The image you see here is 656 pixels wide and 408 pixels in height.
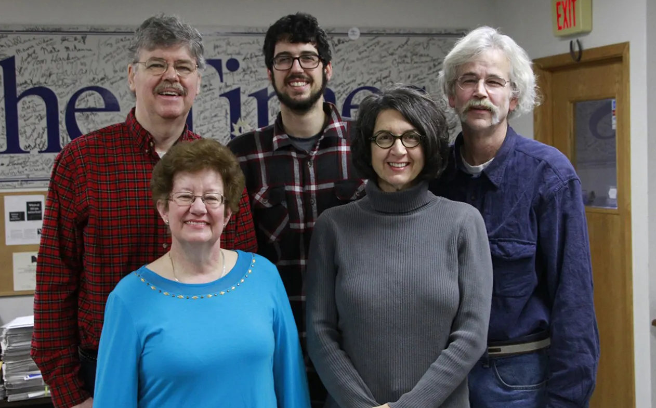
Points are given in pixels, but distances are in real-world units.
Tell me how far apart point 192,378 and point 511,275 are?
0.83 m

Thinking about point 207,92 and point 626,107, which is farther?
point 207,92

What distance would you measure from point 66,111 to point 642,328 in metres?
3.50

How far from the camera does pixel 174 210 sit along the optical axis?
166cm

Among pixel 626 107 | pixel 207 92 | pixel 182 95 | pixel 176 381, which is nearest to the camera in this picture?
pixel 176 381

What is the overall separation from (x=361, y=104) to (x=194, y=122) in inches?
121

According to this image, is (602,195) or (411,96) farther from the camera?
(602,195)

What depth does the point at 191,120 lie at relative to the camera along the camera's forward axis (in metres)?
4.78

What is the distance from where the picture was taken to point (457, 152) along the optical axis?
2.04 metres

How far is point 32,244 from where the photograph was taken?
14.8 ft

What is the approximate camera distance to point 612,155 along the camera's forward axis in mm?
4084

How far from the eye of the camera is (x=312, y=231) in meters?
2.02

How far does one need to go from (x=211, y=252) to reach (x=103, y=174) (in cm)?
43

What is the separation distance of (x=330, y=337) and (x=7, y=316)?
3340 millimetres

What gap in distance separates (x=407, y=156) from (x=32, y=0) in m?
3.52

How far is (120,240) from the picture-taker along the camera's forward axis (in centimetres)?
190

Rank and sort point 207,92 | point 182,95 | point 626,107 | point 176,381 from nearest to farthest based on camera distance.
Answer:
point 176,381
point 182,95
point 626,107
point 207,92

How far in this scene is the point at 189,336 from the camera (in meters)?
1.60

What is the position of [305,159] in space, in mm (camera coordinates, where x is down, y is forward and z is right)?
(-129, 2150, -65)

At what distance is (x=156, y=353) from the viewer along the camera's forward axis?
1581mm

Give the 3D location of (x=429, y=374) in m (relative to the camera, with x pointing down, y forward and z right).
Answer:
(0.38, 1.68, 0.23)

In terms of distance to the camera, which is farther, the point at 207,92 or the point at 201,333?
the point at 207,92

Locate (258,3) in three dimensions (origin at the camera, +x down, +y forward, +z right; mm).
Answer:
(-1275, 4768, -443)
